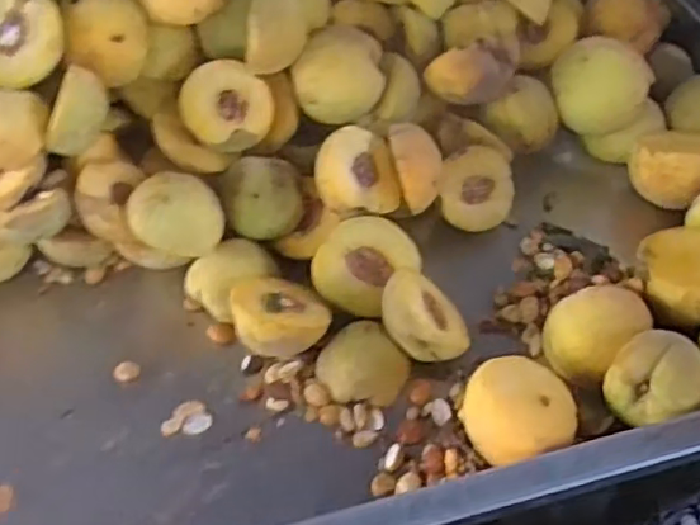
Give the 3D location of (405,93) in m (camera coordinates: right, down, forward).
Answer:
(0.043, -0.131, 0.587)

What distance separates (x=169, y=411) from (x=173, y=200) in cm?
13.9

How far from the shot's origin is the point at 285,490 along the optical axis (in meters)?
0.460

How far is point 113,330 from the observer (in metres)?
0.555

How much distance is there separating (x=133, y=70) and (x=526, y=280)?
321mm

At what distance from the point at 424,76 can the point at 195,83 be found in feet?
0.573

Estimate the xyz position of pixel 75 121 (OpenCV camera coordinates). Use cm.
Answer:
(-18.2, -9.4, 51.0)

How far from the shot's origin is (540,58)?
0.645 metres

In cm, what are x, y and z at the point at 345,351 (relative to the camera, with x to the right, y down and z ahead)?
(-0.3, 5.8, 49.7)

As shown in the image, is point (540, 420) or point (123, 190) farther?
point (123, 190)

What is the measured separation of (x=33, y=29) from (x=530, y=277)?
1.258 feet

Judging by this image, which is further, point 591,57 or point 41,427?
point 591,57

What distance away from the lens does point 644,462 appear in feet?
1.316

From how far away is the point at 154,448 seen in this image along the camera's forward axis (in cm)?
48.0

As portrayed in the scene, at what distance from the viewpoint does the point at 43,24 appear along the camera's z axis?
0.514m

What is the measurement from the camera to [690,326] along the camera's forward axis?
1.597 ft

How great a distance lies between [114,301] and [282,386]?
15.8 centimetres

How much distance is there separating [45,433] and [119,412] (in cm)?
4.7

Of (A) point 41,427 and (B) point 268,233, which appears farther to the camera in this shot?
(B) point 268,233

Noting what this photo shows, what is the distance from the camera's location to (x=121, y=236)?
0.513 metres

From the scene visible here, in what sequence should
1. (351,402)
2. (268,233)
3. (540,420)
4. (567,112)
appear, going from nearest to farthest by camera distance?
1. (540,420)
2. (351,402)
3. (268,233)
4. (567,112)

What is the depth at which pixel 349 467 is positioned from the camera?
467 millimetres

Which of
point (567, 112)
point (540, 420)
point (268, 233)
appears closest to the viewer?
point (540, 420)
